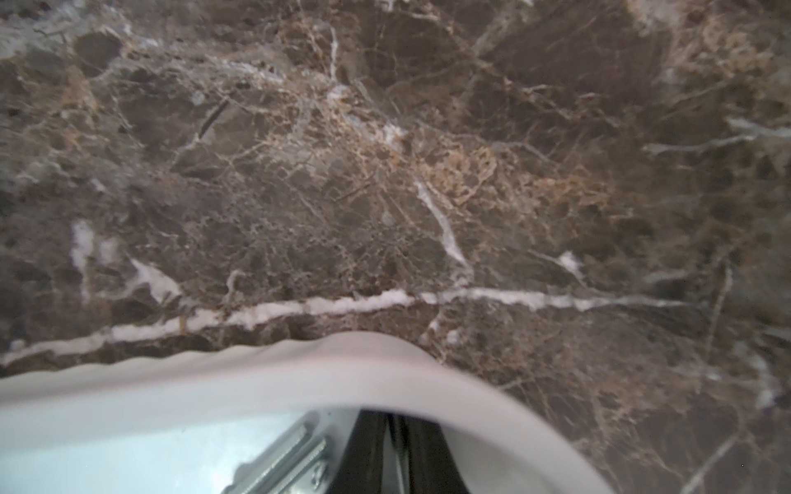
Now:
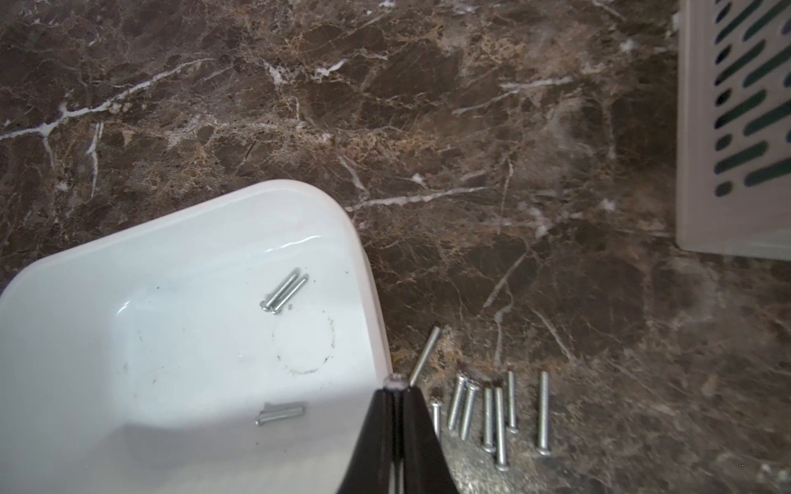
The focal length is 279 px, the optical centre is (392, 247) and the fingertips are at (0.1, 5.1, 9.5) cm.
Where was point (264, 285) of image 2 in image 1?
[237, 445]
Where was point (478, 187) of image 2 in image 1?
[673, 302]
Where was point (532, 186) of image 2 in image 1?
[759, 316]
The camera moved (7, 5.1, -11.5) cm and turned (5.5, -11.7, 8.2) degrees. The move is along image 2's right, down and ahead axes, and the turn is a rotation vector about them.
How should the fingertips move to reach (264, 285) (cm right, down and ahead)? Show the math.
In image 1: (237, 445)
Lens distortion: small
Corrected for the turn = (237, 445) rotated by (-5.5, 11.7, -8.2) degrees = (326, 487)
Disparity in y = 487 − 285 = 202 px
Pixels from centre = 487 − 247 = 240 px
Depth = (focal length × move down − pixels from centre × move ahead) ÷ disparity = (279 × 5.1 − 240 × (-11.5)) ÷ 202 = (1422.9 − (-2760)) ÷ 202 = 4182.9 ÷ 202 = 20.7 cm
Right of the camera ≈ -9.5 cm
Down from the camera ≈ 2.6 cm
Offset = (right, down, depth) − fingertips = (-9.5, 2.6, 20.7) − (0.1, 5.1, 9.5) = (-9.6, -2.5, 11.2) cm
Between the fingers? no
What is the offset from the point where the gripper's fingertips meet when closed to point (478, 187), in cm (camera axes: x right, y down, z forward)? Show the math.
In image 1: (673, 302)
Lens distortion: small
Corrected for the turn = (673, 302) rotated by (-5.5, 11.7, -8.2) degrees = (838, 292)
Disparity in x = 838 − 478 = 360 px
Pixels from centre = 838 − 392 = 446 px
Depth = (focal length × move right − pixels from centre × move ahead) ÷ disparity = (279 × 7 − 446 × (-11.5)) ÷ 360 = (1953 − (-5129)) ÷ 360 = 7082 ÷ 360 = 19.7 cm
Right of the camera ≈ 6.1 cm
Down from the camera ≈ -3.9 cm
Offset = (right, down, depth) − fingertips = (6.1, -3.9, 19.7) − (0.1, 5.1, 9.5) = (6.0, -9.0, 10.2) cm
Between the fingers? no
